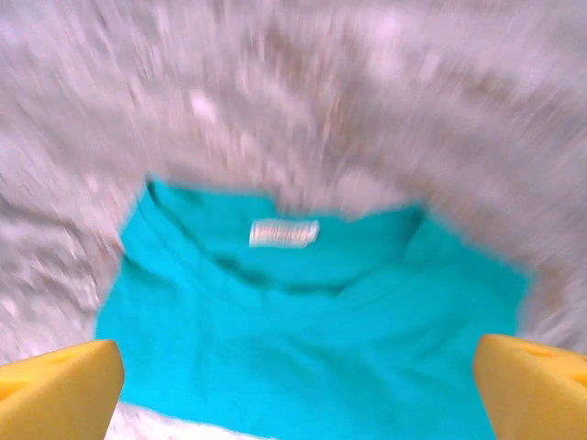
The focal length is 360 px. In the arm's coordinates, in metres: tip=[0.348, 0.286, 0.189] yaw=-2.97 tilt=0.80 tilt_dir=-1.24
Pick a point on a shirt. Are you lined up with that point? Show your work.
Shirt: pixel (302, 340)
Spot straight below the gripper: (334, 350)
Error right in the image: about -0.021 m
Error up in the image: about 0.007 m
Image right, in the arm's axes = (cos(yaw), sin(yaw)) = (cos(-2.97), sin(-2.97)) = (-0.985, -0.171)
Image up, in the arm's axes = (-sin(yaw), cos(yaw)) = (0.171, -0.985)
Move = error right * image right + error up * image up = -0.021 * (-0.985, -0.171) + 0.007 * (0.171, -0.985) = (0.022, -0.003) m
Target = tip + move = (0.348, 0.286) + (0.022, -0.003) = (0.370, 0.283) m
Length of the move = sqrt(0.022^2 + (-0.003)^2) = 0.022 m
Lined up (within 0.02 m)? 0.022 >= 0.02, so no
